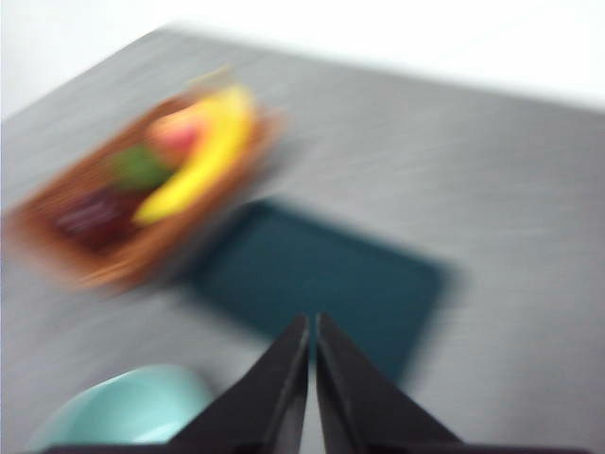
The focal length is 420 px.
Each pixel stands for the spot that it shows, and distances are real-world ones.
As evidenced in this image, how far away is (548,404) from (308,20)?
666 millimetres

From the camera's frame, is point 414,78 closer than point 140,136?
No

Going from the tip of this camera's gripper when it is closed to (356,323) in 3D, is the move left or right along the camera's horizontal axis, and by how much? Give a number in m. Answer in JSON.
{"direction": "right", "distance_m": 0.045}

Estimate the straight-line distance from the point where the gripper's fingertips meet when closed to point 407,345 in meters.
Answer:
0.302

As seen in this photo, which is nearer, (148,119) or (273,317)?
(273,317)

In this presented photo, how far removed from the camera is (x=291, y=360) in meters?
0.092

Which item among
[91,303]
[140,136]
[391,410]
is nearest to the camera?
[391,410]

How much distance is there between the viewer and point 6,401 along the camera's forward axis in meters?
0.395

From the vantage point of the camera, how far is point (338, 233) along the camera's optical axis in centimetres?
50.4

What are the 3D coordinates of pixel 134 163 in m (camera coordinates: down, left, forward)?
(-0.078, 0.219, 0.534)

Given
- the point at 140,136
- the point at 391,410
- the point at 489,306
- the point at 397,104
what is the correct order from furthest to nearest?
the point at 397,104 → the point at 140,136 → the point at 489,306 → the point at 391,410

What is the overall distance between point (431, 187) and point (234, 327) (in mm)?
299

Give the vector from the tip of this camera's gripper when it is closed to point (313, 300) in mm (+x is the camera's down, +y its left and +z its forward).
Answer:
(48, -2, 319)

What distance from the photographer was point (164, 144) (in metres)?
0.550

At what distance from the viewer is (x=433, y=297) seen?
434mm

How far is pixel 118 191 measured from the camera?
538 mm

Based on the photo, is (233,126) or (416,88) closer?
(233,126)

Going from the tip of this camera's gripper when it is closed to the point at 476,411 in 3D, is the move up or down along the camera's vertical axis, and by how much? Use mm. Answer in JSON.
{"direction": "down", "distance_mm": 125}

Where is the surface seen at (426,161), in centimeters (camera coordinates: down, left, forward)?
(-8.8, -15.9, 58.1)

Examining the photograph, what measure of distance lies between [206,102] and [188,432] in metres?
0.562

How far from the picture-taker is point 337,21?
0.712 m

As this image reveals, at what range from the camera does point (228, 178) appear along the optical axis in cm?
53.1

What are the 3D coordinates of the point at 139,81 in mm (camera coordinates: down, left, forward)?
(-270, 319, 801)

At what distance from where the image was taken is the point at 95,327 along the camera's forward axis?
0.444 m

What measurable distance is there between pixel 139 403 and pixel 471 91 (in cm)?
62.8

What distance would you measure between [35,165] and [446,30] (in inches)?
25.36

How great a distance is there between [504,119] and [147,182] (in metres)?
0.505
